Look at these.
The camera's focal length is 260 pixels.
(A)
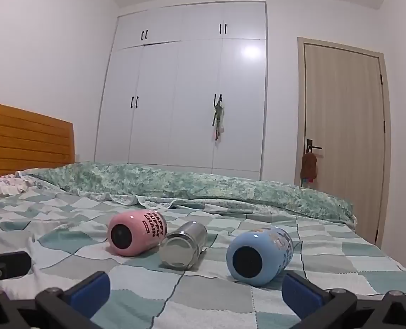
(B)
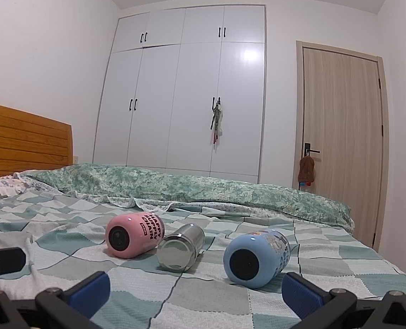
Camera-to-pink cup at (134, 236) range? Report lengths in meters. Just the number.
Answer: 0.44
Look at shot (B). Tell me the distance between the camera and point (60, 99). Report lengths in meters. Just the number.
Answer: 2.14
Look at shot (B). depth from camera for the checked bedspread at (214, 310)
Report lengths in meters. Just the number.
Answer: 0.25
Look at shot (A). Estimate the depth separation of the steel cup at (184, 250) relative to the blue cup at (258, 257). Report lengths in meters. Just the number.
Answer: 0.06
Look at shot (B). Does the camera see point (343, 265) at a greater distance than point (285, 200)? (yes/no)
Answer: no
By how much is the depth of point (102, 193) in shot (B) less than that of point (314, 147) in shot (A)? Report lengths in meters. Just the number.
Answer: 0.94
